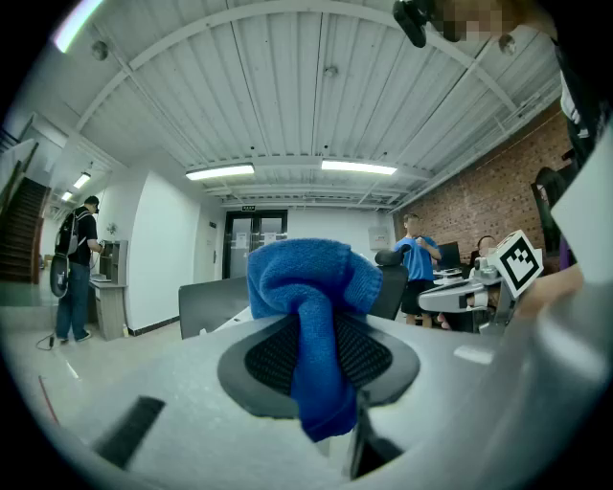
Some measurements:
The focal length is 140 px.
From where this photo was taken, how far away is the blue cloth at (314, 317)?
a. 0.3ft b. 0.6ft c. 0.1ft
a
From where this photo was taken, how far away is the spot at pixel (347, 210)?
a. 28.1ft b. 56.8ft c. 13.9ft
c
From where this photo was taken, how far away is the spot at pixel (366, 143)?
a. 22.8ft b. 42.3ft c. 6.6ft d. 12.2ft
c
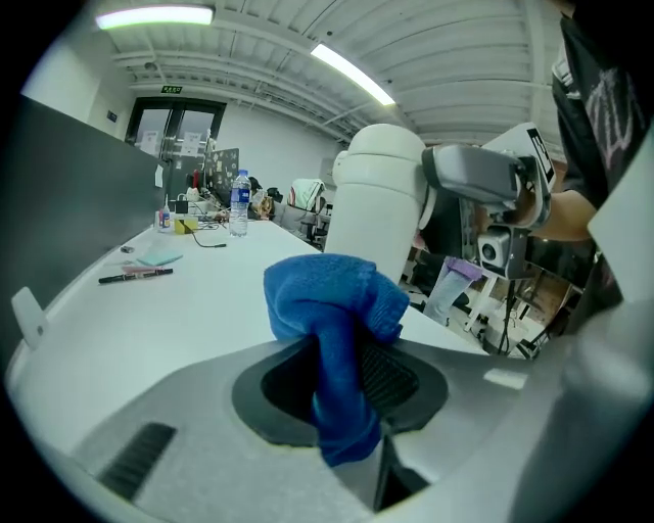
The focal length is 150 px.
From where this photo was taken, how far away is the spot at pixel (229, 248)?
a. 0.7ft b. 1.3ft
b
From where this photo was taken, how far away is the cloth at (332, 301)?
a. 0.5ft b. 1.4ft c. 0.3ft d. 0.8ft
c
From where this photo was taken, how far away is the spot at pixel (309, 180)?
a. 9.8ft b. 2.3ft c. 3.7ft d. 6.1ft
d
